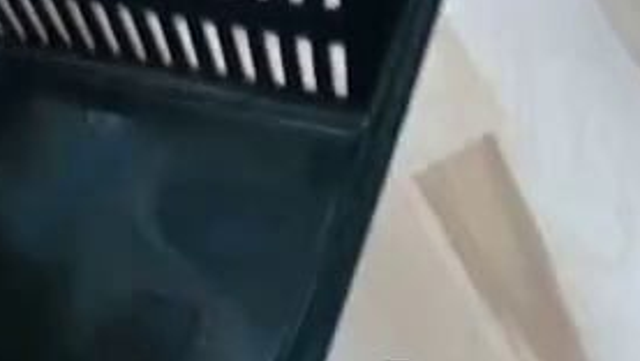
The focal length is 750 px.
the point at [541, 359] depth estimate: 27 centimeters.
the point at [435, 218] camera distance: 28 centimeters.
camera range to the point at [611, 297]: 27 centimeters.
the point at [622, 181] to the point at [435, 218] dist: 6 centimeters.
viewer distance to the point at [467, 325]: 27 centimeters.
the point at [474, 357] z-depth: 27 centimeters.
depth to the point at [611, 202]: 27 centimeters.
